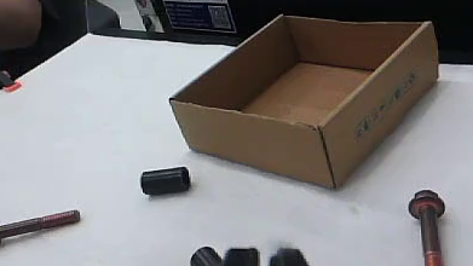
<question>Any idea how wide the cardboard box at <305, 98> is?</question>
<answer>18.0 centimetres</answer>
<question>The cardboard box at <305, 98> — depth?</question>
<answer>48.9 centimetres</answer>
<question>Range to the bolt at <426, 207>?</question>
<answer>33.9 centimetres</answer>
